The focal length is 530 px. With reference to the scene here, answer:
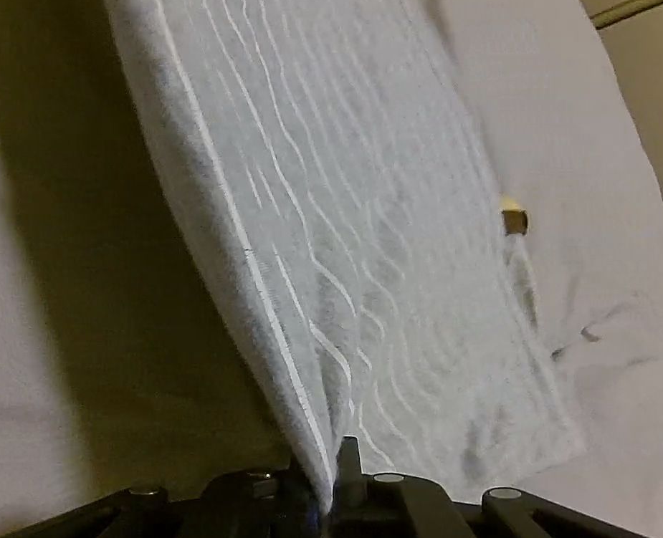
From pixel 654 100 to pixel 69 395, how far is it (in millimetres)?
1911

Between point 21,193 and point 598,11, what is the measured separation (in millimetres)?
2032

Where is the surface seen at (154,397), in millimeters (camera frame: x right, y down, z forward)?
(-59, 42, 167)

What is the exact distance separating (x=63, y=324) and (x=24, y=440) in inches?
1.53

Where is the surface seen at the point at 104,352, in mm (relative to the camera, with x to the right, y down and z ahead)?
(-74, 25, 160)

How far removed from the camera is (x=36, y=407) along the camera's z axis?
140 mm

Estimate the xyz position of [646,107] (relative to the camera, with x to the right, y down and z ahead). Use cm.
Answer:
(106.0, -58.6, 154.3)

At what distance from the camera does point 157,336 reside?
0.175 metres

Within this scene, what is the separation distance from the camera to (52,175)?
0.164 metres

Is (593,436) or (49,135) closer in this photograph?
(49,135)

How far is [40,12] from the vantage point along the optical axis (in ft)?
0.565

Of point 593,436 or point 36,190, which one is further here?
point 593,436

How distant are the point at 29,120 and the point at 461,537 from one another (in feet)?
0.597

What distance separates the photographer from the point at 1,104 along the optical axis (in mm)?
156

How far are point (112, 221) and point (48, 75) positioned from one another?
0.064 meters

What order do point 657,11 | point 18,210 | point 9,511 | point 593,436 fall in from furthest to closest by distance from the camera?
1. point 657,11
2. point 593,436
3. point 18,210
4. point 9,511

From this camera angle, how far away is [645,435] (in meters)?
0.355

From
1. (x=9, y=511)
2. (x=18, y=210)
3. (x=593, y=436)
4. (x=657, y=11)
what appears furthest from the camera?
(x=657, y=11)

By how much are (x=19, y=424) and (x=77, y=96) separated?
11.8 cm

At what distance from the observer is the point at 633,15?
1.521 meters

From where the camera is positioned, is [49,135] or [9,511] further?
[49,135]

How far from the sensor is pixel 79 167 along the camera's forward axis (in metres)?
0.171

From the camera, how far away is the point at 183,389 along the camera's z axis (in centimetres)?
17.5
